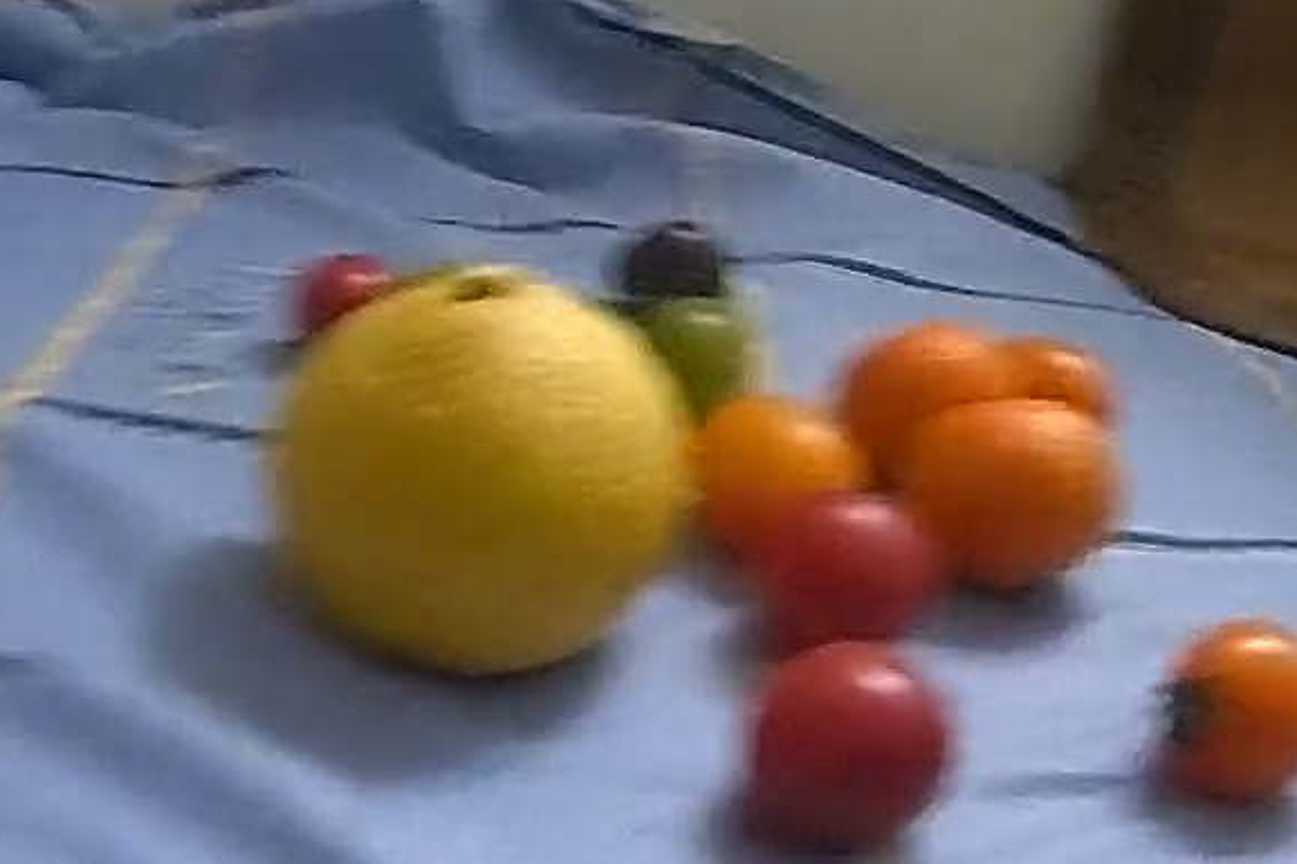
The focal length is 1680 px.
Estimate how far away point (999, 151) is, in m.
0.617
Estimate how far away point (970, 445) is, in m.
0.310
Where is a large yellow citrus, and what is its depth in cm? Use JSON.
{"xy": [483, 452], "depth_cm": 23.8}
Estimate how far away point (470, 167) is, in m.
0.507
